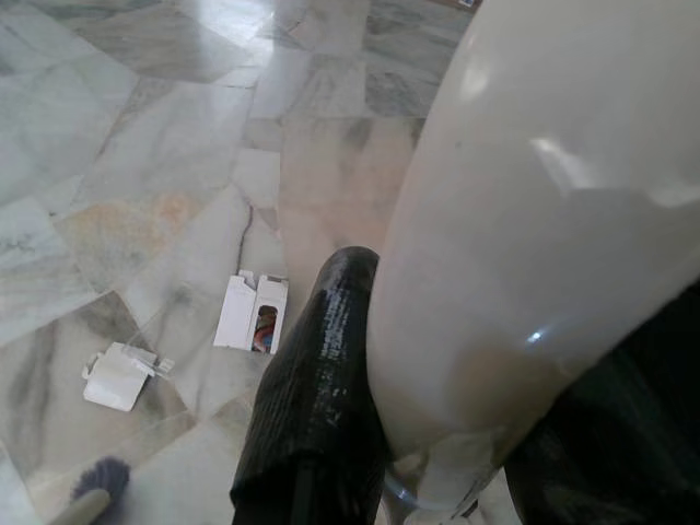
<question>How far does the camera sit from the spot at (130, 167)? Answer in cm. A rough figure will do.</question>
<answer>about 101 centimeters</answer>
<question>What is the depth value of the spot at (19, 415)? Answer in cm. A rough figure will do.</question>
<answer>about 71 centimeters</answer>
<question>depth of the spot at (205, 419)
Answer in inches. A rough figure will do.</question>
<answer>about 29 inches</answer>
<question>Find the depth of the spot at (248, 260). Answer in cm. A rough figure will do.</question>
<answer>about 91 centimeters</answer>
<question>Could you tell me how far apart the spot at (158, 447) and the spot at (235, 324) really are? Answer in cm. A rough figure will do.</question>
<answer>about 23 centimeters</answer>
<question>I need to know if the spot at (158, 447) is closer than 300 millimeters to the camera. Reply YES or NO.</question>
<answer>NO</answer>
